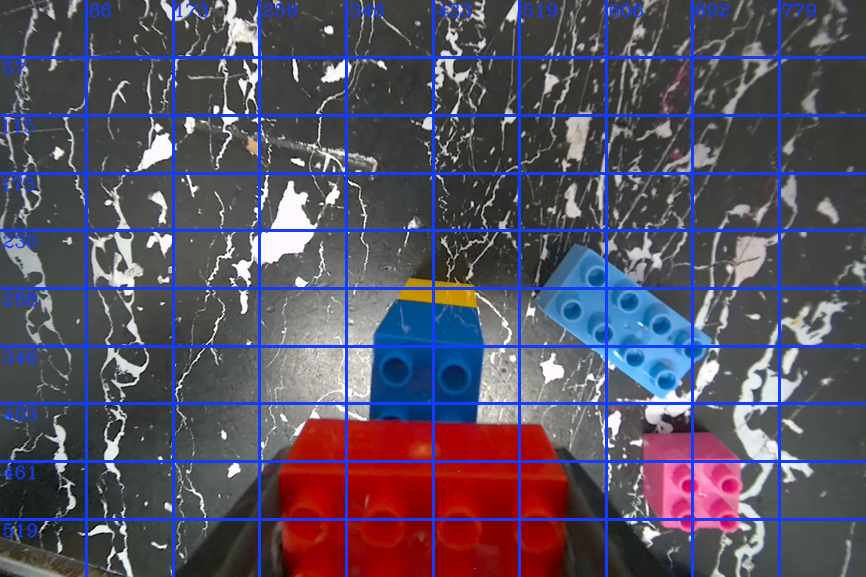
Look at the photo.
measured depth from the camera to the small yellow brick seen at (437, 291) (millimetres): 155
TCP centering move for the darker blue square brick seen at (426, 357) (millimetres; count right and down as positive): (-2, -18)
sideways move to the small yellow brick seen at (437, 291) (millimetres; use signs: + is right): 2
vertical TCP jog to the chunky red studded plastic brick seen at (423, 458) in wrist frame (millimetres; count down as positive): -14
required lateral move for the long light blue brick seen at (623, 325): right
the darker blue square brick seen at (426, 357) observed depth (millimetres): 104
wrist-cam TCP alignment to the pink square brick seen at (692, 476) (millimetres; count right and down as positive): (113, 59)
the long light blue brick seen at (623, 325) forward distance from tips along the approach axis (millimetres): 63
